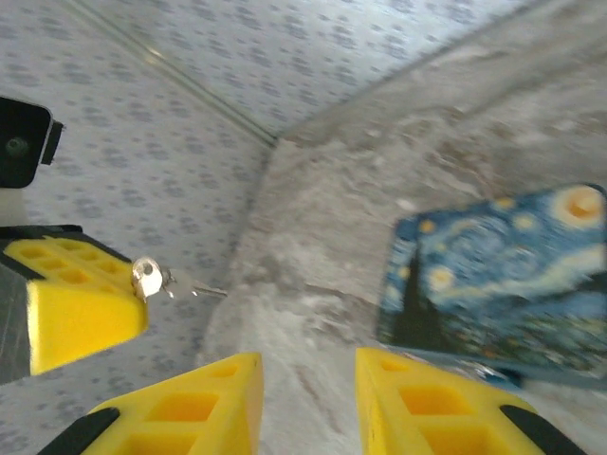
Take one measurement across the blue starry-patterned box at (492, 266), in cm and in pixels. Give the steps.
True size: about 12.7 cm
Opposite edges: (492, 201), (492, 363)
Size in the image = 363 - 201 = 162 px
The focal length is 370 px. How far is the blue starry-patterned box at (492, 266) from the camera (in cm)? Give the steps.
Distance = focal length * true size / size in the image = 370 * 12.7 / 162 = 29.0 cm
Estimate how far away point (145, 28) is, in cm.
74.8
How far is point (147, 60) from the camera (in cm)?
79.6
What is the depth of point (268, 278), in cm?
66.1
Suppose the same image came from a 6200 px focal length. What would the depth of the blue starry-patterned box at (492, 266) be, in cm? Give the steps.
Distance = focal length * true size / size in the image = 6200 * 12.7 / 162 = 486.0 cm
